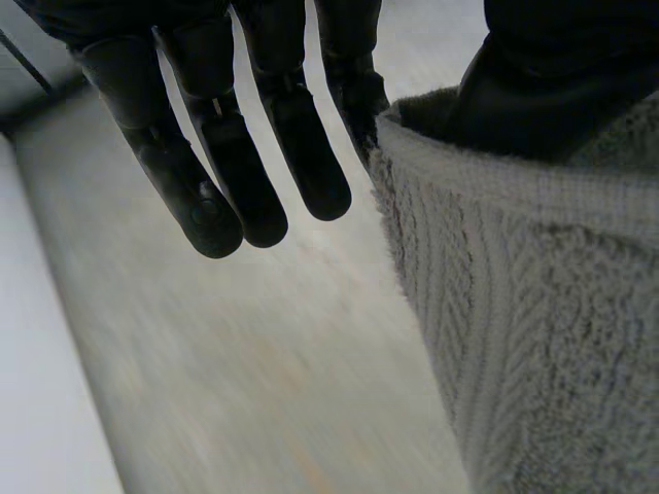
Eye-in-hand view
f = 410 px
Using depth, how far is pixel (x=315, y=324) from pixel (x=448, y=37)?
around 73.2 centimetres

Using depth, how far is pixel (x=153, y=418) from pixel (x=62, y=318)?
around 26.8 centimetres

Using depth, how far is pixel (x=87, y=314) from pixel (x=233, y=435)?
around 36.3 centimetres

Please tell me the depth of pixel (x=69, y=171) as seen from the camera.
around 92.8 centimetres

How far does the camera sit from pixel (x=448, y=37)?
around 91.8 centimetres

